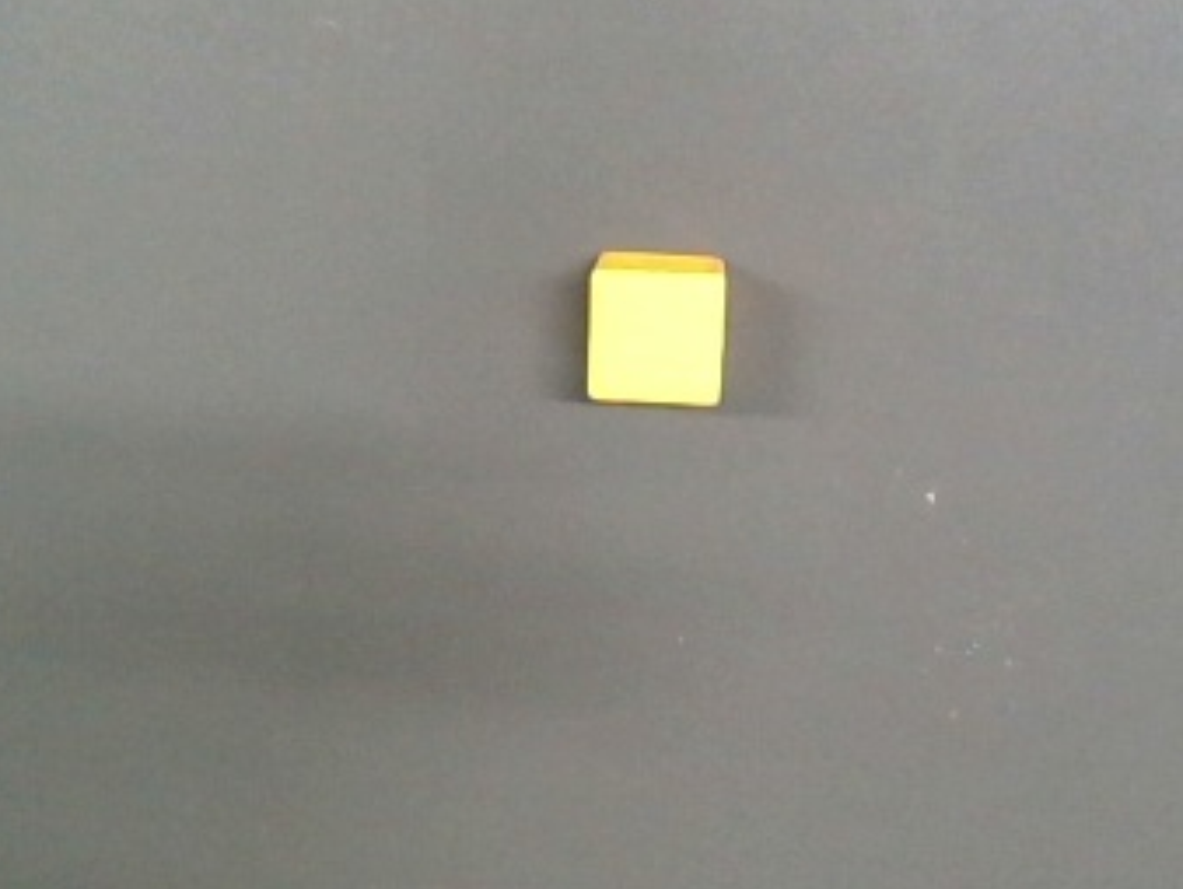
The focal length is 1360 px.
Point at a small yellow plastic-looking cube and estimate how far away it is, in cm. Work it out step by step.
Location: (656, 302)
Edge pixels: (658, 253), (658, 404)
Span in the image = 404 - 253 = 151 px
Physical span ≈ 5.7 cm
Depth = focal length · physical span / span in the image = 1360 · 5.7 / 151 = 51.3 cm
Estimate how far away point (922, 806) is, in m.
0.618
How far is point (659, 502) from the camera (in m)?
0.579
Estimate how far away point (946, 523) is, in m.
0.582
